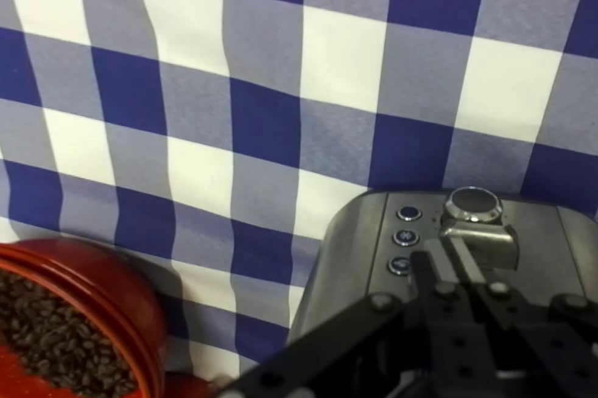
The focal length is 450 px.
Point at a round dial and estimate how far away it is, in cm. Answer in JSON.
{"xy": [473, 204], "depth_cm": 18.5}
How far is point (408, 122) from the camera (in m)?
0.240
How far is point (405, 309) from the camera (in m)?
0.127
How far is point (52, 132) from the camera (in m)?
0.289
